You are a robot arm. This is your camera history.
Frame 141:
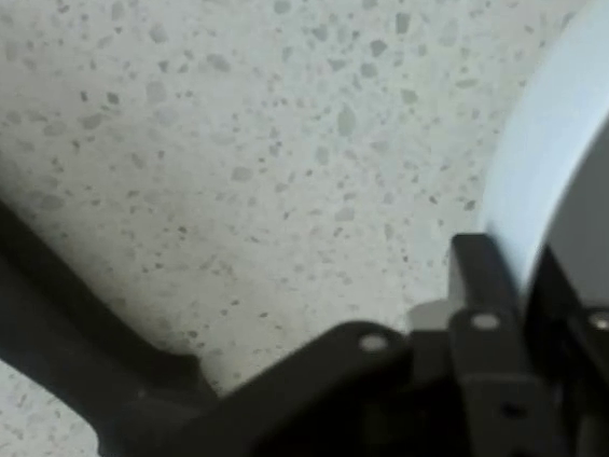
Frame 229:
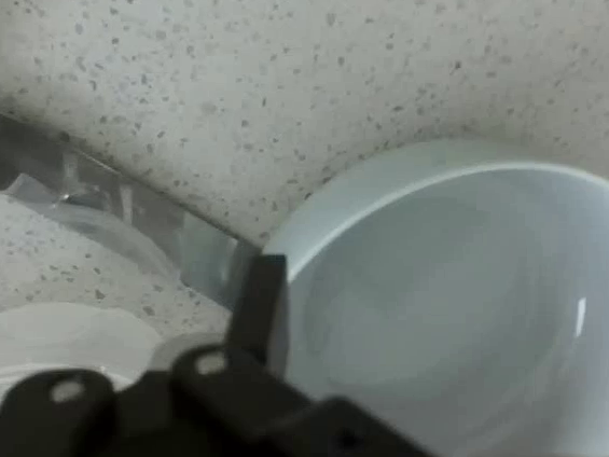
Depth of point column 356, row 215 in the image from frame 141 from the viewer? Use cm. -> 20.7 centimetres.
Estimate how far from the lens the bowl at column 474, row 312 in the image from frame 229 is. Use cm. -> Its depth is about 33.6 centimetres.
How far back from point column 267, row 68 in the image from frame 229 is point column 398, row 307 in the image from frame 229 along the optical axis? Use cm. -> Roughly 4.3 centimetres farther from the camera.
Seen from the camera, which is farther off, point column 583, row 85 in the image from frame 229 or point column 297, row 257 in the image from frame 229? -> Point column 583, row 85 in the image from frame 229 is deeper.
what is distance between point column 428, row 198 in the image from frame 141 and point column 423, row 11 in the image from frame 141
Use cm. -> Somewhere around 4.9 centimetres.
